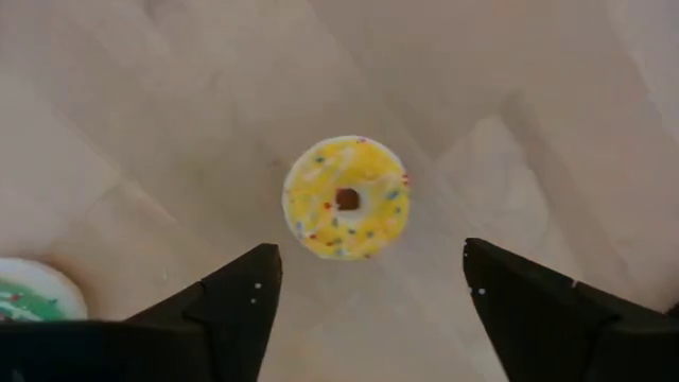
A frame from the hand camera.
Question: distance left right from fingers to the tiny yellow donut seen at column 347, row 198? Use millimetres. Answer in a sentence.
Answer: The lateral shift required before the jaws line up with the tiny yellow donut seen at column 347, row 198 is 8 millimetres to the left.

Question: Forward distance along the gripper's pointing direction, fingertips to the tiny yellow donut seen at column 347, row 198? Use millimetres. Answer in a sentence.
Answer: The axial distance from the jaws to the tiny yellow donut seen at column 347, row 198 is 24 millimetres.

